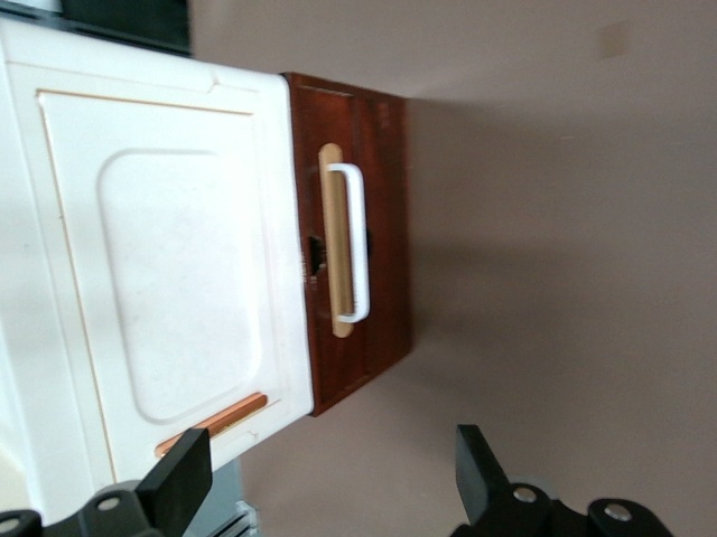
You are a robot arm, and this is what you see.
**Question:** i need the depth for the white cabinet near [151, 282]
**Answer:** 12 inches

